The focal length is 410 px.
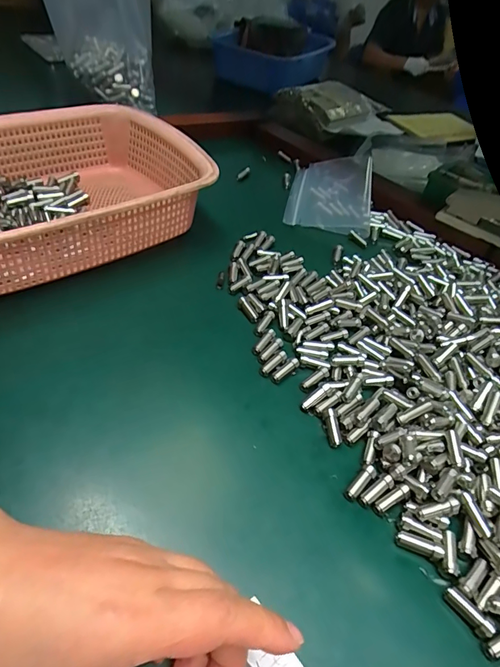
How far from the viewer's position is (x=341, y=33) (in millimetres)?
2148

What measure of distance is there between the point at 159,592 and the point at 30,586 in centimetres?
5.0

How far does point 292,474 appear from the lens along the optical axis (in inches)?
11.19

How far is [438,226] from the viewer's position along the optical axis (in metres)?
0.509

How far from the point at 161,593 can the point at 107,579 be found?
23mm

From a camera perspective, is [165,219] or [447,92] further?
[447,92]

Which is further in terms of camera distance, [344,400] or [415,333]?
[415,333]

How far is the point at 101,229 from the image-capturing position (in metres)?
0.367

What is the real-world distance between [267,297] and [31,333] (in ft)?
0.691

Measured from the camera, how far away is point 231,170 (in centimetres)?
57.1

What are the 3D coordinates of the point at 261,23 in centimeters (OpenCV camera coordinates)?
(2.1, -59.2, 79.2)

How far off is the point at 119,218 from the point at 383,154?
0.478m

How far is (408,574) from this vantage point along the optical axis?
0.248 m

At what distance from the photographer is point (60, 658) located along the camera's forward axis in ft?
0.490

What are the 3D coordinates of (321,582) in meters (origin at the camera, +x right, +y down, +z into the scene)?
(0.042, 0.145, 0.242)

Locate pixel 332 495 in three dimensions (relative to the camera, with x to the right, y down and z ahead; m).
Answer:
(0.055, 0.109, 0.278)

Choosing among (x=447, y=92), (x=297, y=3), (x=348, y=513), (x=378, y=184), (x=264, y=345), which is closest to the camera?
(x=348, y=513)

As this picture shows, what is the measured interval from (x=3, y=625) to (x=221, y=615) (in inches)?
3.17

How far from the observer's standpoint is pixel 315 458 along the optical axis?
0.295 meters

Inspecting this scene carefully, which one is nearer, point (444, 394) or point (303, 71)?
point (444, 394)

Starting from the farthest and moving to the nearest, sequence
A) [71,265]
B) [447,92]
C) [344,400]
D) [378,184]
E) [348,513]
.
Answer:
[447,92]
[378,184]
[71,265]
[344,400]
[348,513]

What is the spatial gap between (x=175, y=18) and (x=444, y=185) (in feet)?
2.103

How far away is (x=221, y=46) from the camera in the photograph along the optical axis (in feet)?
2.468
